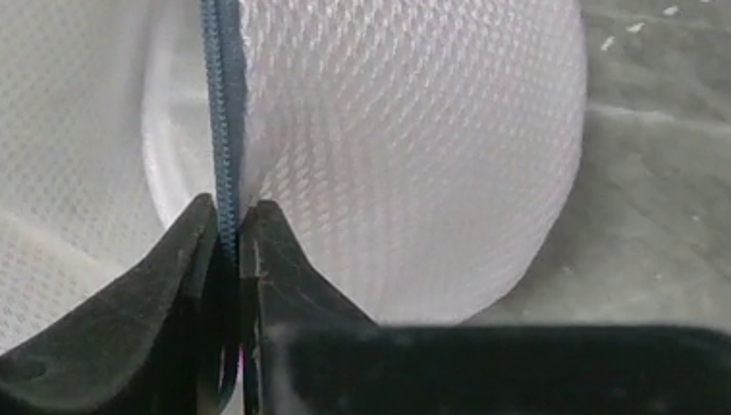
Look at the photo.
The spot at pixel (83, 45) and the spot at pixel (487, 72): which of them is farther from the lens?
the spot at pixel (83, 45)
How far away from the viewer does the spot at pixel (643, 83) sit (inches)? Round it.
10 in
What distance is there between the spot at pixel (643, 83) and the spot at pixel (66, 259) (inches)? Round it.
7 in
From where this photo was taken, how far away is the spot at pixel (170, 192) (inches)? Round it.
10 in
